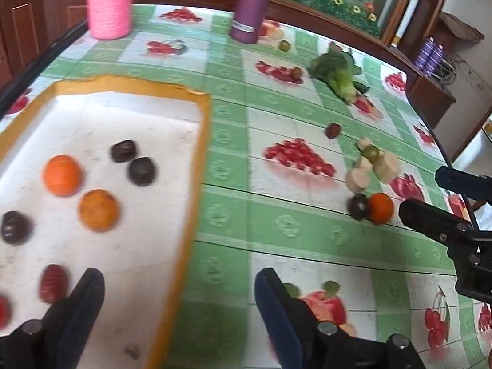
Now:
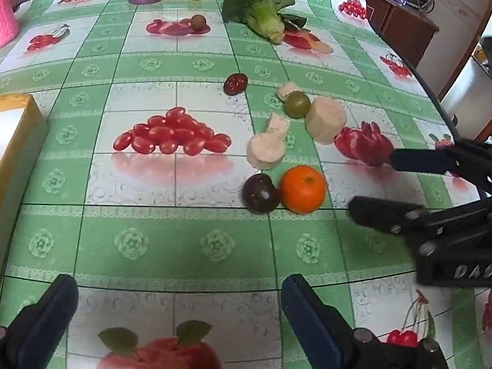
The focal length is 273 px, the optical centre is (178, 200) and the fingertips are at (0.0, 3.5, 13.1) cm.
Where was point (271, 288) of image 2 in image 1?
[367, 266]
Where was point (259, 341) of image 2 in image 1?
[364, 298]
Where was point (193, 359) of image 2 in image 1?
[333, 307]
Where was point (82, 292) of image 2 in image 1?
[257, 256]
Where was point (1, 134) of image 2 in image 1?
[159, 117]
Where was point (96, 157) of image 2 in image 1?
[252, 159]
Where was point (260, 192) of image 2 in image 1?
[359, 205]
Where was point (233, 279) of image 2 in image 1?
[348, 257]
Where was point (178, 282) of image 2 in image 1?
[319, 255]
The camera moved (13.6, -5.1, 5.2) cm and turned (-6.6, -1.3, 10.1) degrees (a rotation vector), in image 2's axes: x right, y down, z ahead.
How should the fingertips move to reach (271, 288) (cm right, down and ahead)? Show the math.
Same point in image 1: (367, 266)
Lens distortion: too large to triangulate
Depth by eye ≈ 16.4 cm
Right of the camera ≈ 6.1 cm
Down from the camera ≈ 5.7 cm
Offset = (right, down, depth) - fingertips = (6.1, 5.7, 16.4) - (0.0, 3.5, 13.1) = (6.1, 2.2, 3.3) cm
Would the fingertips close on that exact spot? no
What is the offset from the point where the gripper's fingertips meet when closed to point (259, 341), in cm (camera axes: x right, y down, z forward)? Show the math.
Same point in image 1: (364, 298)
Lens distortion: too large to triangulate
Depth by eye ≈ 14.7 cm
Right of the camera ≈ 5.0 cm
Down from the camera ≈ 8.7 cm
Offset = (right, down, depth) - fingertips = (5.0, 8.7, 14.7) - (0.0, 3.5, 13.1) = (5.0, 5.2, 1.6) cm
Would the fingertips close on that exact spot? no
